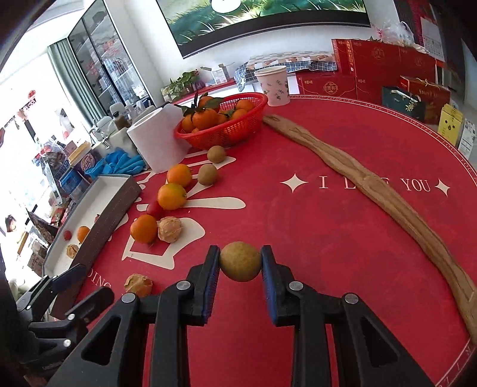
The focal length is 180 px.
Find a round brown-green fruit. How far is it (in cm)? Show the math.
Pixel: (240, 261)
Edge pixels: (240, 241), (240, 282)
Apparent span = 282 - 241 = 41 px
True span: about 2.5 cm
Distance from the camera = focal length * true span / apparent span = 180 * 2.5 / 41 = 11.0 cm
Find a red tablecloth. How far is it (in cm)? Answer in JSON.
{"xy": [343, 226], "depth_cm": 13.8}
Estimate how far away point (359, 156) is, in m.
0.184
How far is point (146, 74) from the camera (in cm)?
145.7
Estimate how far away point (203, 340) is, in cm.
11.1
